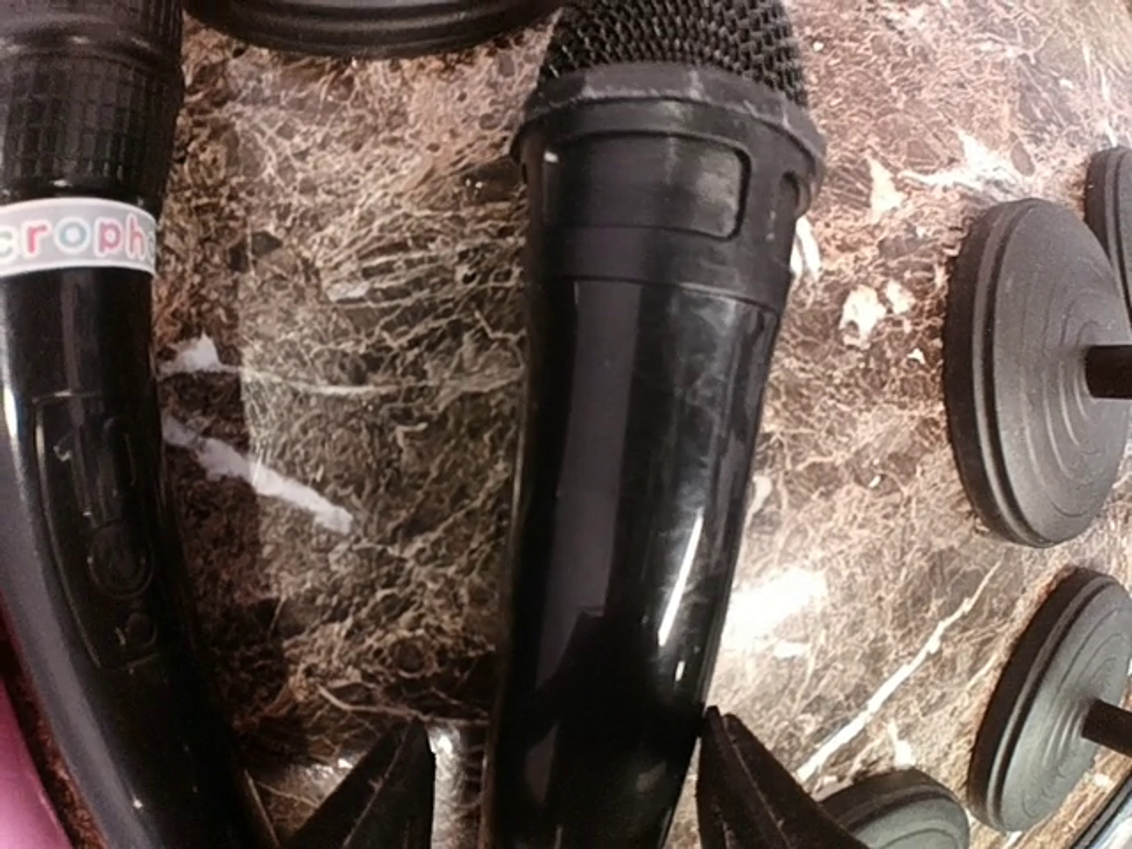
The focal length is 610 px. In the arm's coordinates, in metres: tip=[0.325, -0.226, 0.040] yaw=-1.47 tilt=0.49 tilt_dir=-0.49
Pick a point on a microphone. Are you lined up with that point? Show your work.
Microphone: pixel (669, 149)
Going straight down, the gripper lands at: (565, 748)
Offset right in the image ≈ 0.007 m
Offset up in the image ≈ 0.088 m
Image right, in the arm's axes = (cos(yaw), sin(yaw)) = (cos(-1.47), sin(-1.47)) = (0.101, -0.995)
Image up, in the arm's axes = (-sin(yaw), cos(yaw)) = (0.995, 0.101)
Move = offset right · image right + offset up · image up = 0.007 · (0.101, -0.995) + 0.088 · (0.995, 0.101) = (0.088, 0.002) m
New position = tip + move = (0.325, -0.226) + (0.088, 0.002) = (0.413, -0.224) m
Length of the move = √(0.088² + 0.002²) = 0.088 m
Lined up (within 0.02 m)? 0.088 ≥ 0.02, so no
